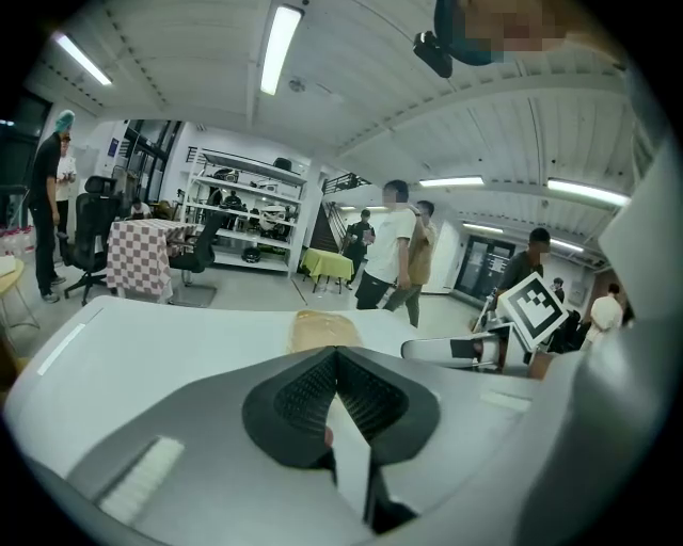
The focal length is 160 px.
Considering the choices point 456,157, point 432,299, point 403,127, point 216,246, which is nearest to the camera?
point 403,127

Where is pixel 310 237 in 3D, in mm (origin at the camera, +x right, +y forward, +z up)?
(-1001, 5488, 1170)

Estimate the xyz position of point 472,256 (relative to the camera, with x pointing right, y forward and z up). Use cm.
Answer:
(514.6, 516.6, 55.3)

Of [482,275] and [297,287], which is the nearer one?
[297,287]

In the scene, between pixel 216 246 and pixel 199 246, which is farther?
pixel 216 246

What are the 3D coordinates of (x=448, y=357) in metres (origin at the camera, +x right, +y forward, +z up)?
(0.113, 0.135, -0.089)

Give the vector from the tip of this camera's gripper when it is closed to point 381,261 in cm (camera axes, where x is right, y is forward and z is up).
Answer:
(36.0, 124.6, 13.1)

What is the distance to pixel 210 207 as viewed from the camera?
2.07 metres

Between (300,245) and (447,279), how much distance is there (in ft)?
17.41

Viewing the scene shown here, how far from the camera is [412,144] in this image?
88.78 inches

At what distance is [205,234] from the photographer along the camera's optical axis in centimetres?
125.8

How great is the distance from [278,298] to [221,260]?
125.8 centimetres

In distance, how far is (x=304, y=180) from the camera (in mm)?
2711

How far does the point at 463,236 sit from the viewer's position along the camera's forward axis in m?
5.01

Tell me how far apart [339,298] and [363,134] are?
9.860ft

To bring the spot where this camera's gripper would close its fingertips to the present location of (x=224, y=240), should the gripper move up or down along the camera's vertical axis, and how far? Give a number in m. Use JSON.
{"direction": "up", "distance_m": 0.676}

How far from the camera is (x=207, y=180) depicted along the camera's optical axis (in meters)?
1.90

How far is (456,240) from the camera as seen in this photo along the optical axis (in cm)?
482.5

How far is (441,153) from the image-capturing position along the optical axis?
2.17 metres

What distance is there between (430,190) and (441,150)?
1.76m

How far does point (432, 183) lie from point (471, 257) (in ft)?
14.52

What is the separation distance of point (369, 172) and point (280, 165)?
2.35 m

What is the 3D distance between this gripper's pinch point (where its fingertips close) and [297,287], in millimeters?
2724

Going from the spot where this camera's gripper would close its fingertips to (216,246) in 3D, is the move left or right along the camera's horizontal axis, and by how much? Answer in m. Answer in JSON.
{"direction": "left", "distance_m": 2.442}

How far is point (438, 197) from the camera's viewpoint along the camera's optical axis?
399.6cm

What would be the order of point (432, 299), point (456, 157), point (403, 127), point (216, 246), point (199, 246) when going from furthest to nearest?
point (432, 299) → point (216, 246) → point (456, 157) → point (403, 127) → point (199, 246)

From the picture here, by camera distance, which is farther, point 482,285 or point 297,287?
point 482,285
